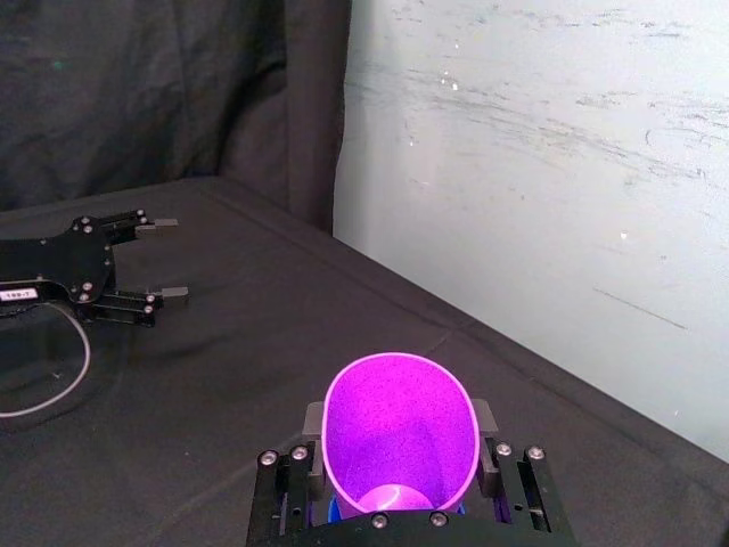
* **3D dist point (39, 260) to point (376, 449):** 0.284 m
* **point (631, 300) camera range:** 0.604 m
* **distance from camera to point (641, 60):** 0.515 m
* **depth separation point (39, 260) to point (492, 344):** 0.125 m
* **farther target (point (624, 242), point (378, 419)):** Point (624, 242)
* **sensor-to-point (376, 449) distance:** 0.193 m
